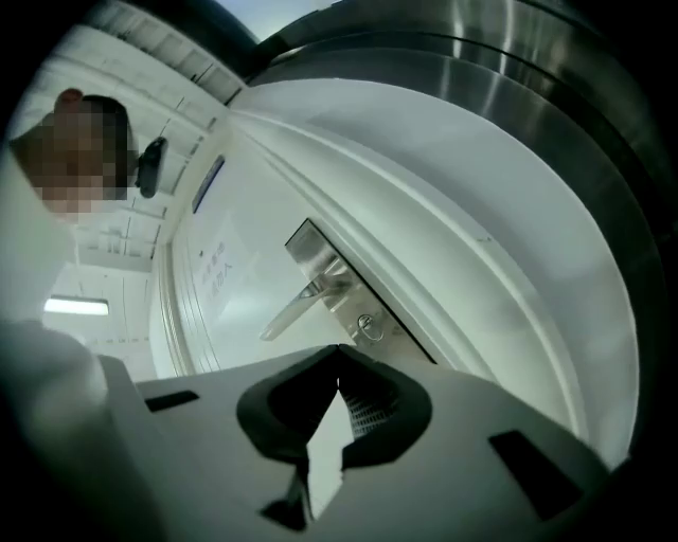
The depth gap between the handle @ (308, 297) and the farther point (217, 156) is 365 mm.
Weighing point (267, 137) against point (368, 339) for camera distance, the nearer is point (368, 339).
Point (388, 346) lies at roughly 193 mm from the camera.
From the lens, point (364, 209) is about 194 mm away.
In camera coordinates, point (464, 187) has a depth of 154 mm.
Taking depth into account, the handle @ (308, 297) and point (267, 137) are 412 mm apart.
